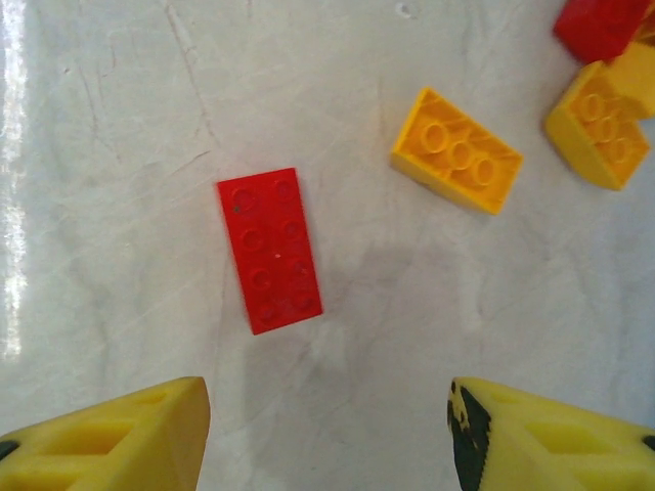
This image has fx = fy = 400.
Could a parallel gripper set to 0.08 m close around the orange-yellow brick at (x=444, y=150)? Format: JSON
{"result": true}
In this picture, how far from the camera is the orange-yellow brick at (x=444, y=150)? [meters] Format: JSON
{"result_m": 0.180}
